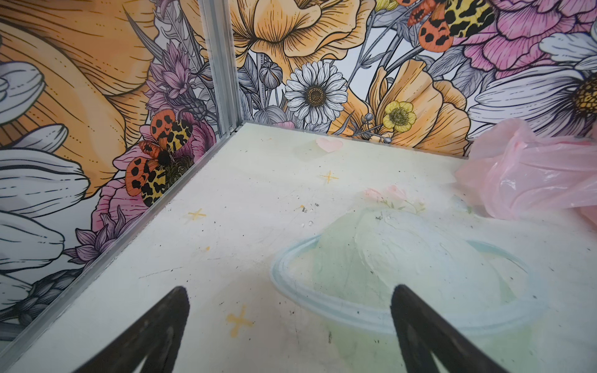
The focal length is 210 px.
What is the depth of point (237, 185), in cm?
31.2
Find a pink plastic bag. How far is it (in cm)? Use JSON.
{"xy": [521, 172], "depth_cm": 25.3}
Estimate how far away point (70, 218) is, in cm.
23.4
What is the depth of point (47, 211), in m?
0.215
